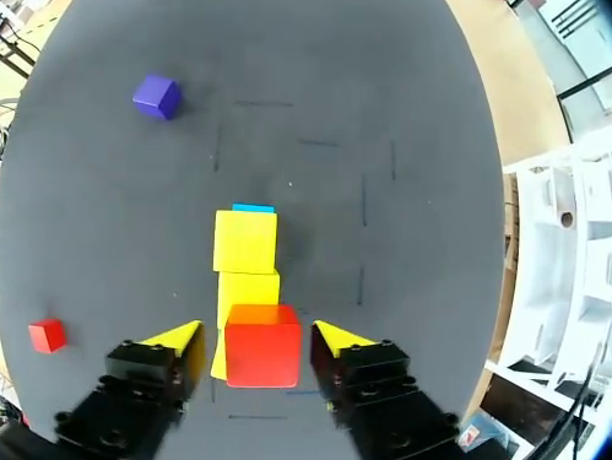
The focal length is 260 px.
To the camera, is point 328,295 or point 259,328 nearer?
point 259,328

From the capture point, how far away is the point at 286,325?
92 mm

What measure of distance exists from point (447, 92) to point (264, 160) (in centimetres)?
24.7

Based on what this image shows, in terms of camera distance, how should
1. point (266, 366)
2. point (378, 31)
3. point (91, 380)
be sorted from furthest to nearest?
point (378, 31) → point (91, 380) → point (266, 366)

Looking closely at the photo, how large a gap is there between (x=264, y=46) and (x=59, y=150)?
25.3 cm

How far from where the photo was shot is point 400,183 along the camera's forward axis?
0.237m

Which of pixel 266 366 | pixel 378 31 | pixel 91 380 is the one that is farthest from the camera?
pixel 378 31

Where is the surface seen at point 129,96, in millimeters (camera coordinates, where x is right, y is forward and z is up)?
(-174, 193, 140)

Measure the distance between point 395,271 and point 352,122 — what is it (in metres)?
0.146

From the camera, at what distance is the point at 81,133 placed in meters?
0.181

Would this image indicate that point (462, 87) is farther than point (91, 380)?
Yes

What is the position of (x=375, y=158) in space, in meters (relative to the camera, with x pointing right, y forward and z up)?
(0.067, 0.233, 0.066)

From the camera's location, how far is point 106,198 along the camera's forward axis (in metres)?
0.187

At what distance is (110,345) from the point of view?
0.596 feet

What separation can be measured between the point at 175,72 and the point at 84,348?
0.307 metres

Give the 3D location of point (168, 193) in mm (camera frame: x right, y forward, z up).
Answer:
(-117, 199, 32)

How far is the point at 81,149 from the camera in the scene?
0.596ft

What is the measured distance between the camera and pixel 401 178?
23.7 cm

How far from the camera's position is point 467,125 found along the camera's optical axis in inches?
10.21

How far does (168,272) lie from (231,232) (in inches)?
4.54

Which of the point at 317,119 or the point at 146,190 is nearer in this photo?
the point at 146,190

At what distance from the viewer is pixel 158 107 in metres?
0.174

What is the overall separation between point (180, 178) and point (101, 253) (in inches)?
4.20
